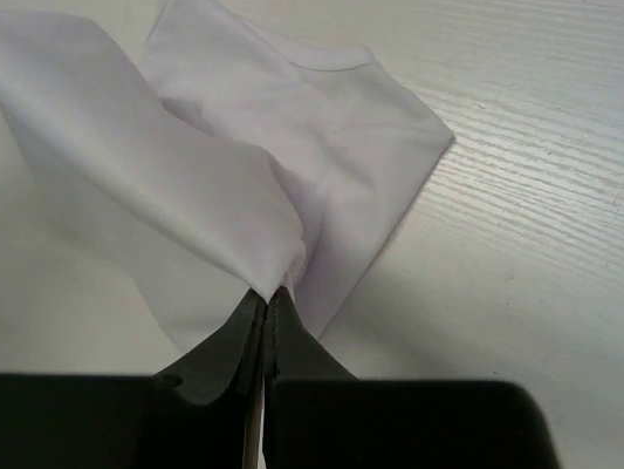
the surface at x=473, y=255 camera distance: 10.0 in
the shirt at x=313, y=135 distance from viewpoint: 11.4 in
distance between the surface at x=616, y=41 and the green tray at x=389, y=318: can't see any green tray
